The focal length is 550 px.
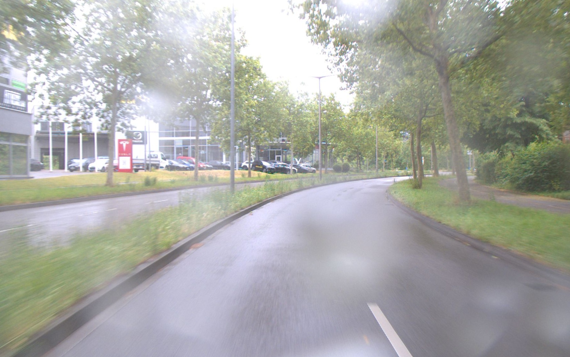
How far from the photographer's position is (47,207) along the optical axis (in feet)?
69.3

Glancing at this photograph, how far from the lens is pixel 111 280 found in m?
6.67

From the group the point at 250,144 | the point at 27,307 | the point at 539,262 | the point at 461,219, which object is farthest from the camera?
the point at 250,144

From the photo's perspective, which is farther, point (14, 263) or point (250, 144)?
point (250, 144)

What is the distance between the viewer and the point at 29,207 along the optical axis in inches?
786

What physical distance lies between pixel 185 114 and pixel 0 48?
27.9m

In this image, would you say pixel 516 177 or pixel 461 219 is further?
pixel 516 177

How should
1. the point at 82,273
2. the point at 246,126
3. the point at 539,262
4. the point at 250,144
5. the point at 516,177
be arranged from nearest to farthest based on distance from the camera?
the point at 82,273 < the point at 539,262 < the point at 516,177 < the point at 246,126 < the point at 250,144

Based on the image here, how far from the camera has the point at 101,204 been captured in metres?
22.9

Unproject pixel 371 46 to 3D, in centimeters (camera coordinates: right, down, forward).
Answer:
(336, -485, 2105)

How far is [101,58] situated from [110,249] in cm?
2537

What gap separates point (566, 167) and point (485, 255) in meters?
22.0

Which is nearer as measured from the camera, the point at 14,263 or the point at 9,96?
the point at 14,263

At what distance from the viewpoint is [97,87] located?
32.4 m

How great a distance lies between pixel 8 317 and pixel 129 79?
1132 inches

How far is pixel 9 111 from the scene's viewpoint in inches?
1497

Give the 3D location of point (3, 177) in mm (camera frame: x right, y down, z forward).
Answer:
(-19510, -81, 37827)

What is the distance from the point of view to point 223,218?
15564 mm

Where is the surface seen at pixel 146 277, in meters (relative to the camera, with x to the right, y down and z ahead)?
(-1.91, 1.30, 7.56)

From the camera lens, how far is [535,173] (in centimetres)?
3102

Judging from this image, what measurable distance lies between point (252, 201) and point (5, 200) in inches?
350

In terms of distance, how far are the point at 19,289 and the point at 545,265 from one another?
7725 millimetres

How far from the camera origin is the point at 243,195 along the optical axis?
21302mm
